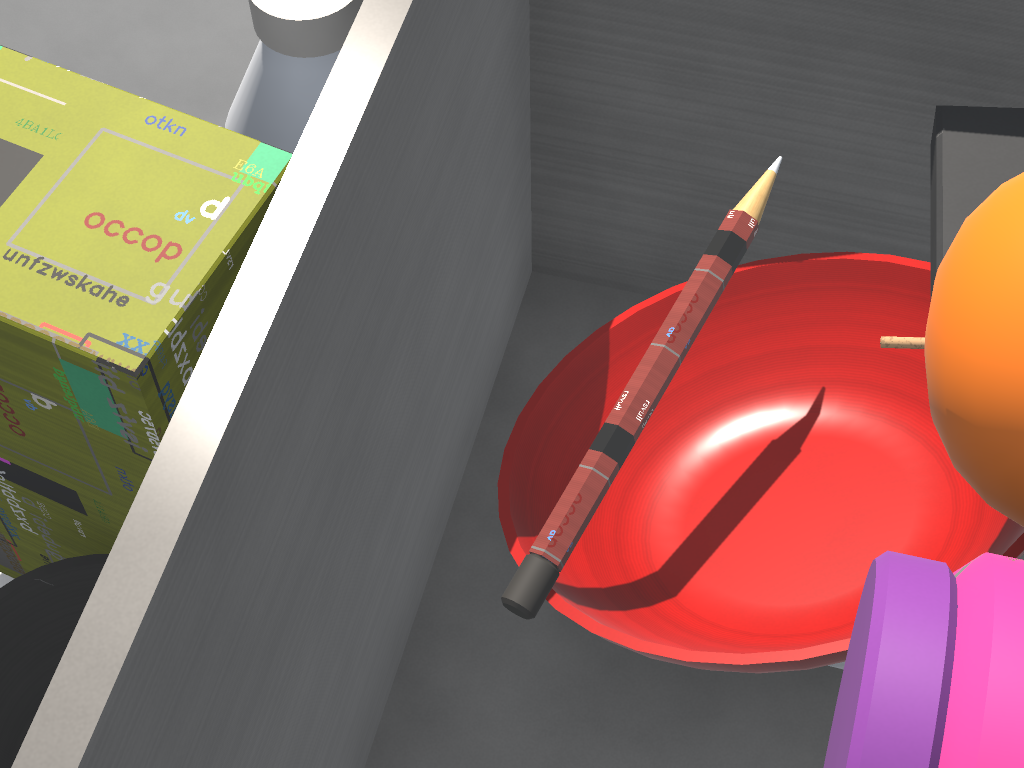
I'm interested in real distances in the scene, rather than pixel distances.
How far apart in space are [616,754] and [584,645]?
36 millimetres

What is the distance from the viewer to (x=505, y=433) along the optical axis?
0.55 meters

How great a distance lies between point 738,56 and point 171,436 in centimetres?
24.4

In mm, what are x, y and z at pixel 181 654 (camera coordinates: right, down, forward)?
(-61, 50, 303)

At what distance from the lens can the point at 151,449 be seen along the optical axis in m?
0.39

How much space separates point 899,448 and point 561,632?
132mm

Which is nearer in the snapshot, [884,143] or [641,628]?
[641,628]

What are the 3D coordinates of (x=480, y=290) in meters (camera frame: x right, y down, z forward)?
(-0.010, -0.029, 0.505)

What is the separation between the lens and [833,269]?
1.487 ft

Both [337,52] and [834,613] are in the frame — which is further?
[337,52]

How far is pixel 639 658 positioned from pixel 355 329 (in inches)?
7.17

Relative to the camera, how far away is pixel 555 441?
443 millimetres

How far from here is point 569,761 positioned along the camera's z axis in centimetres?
49.0

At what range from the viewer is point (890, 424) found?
441 mm

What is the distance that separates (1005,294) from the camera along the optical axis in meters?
0.31

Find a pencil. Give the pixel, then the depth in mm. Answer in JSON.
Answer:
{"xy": [636, 403], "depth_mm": 400}

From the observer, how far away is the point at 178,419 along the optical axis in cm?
30.1

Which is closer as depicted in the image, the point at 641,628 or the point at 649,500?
the point at 641,628
